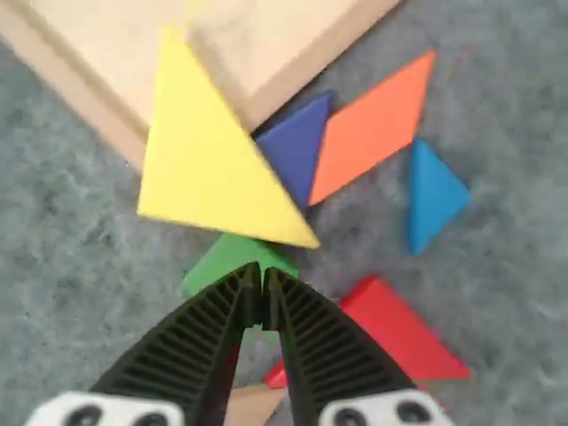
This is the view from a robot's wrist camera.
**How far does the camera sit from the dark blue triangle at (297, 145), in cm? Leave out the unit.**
15.4

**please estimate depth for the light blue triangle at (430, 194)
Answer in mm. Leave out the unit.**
164

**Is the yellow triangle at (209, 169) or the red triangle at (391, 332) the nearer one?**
yellow triangle

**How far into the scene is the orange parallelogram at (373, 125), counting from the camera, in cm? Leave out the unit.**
15.5

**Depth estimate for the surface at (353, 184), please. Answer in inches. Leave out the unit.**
6.6

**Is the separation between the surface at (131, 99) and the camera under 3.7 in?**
No

